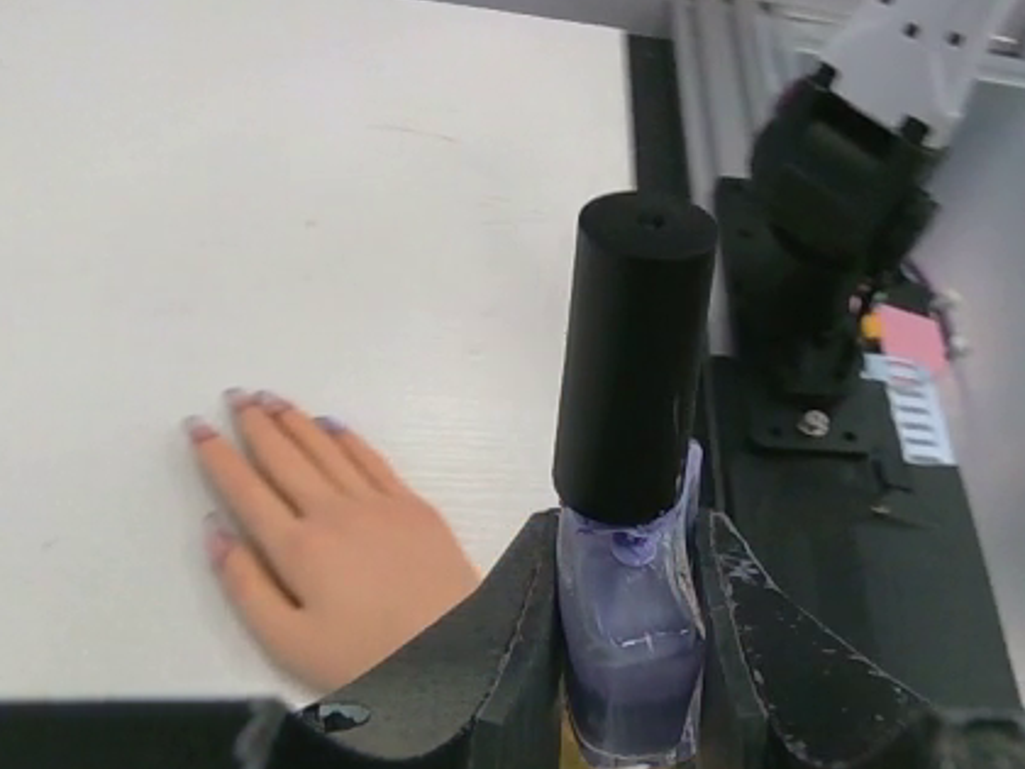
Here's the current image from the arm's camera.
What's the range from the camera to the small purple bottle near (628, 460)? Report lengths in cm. 10.9 centimeters
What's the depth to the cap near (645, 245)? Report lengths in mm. 93 millimeters
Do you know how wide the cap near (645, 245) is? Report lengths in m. 0.015 meters
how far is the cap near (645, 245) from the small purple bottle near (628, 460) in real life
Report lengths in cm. 2.6 centimeters
